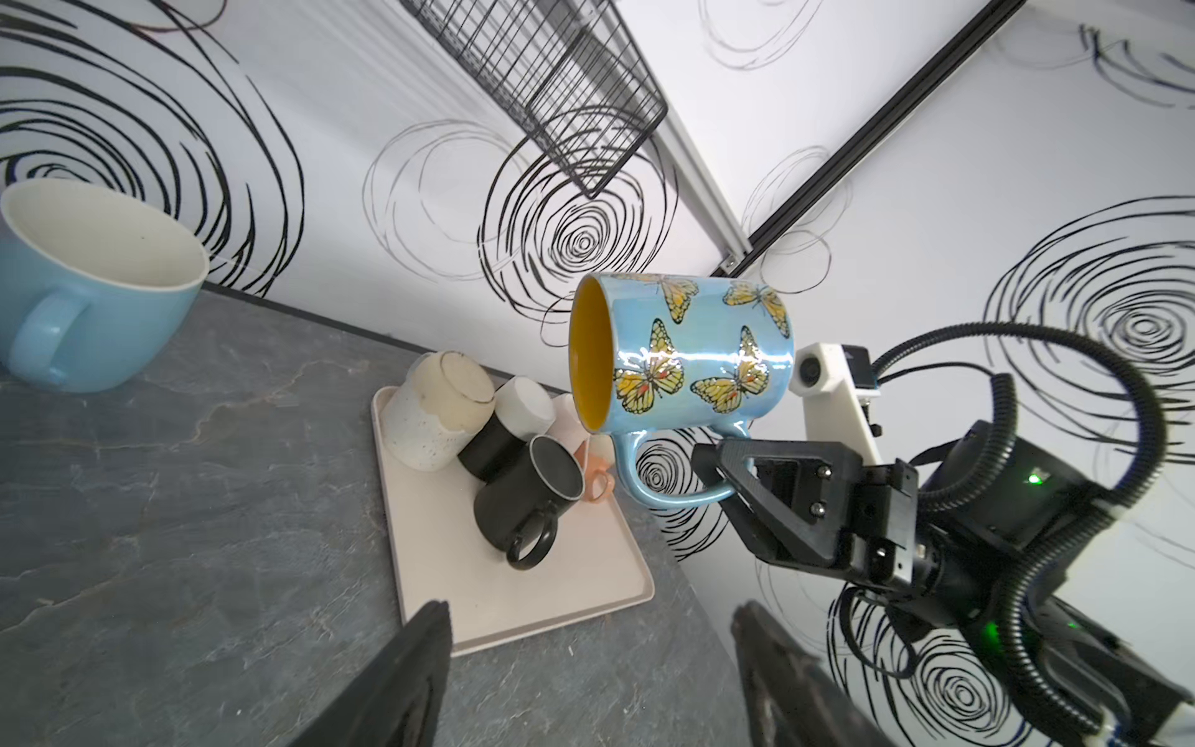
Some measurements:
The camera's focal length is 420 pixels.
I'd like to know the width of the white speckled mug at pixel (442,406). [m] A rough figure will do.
~0.08 m.

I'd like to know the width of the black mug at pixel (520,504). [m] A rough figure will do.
~0.08 m.

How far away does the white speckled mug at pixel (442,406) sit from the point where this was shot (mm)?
~401 mm.

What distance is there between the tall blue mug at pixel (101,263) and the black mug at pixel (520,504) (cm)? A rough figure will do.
~34 cm.

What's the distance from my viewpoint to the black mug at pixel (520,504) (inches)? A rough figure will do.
~17 in.

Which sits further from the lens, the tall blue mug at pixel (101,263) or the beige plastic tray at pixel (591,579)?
The beige plastic tray.

